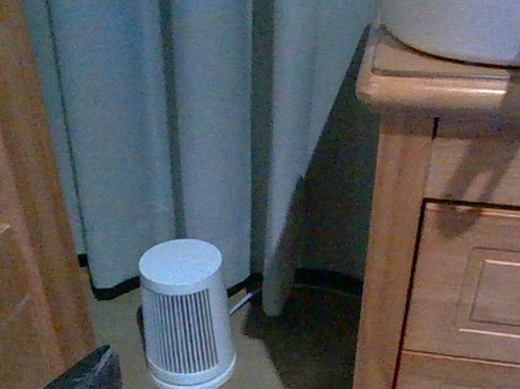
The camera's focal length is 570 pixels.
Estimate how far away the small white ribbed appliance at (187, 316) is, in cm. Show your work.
Actual size ≈ 11.9 cm
Edge pixels: (144, 322), (228, 311)
Size in the image = √((228 - 144)² + (322 - 311)²) = 85 px
Depth = focal length × actual size / size in the image = 570 × 11.9 / 85 = 79.8 cm
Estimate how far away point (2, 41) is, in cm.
37.0
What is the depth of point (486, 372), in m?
0.485
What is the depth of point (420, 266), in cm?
44.1
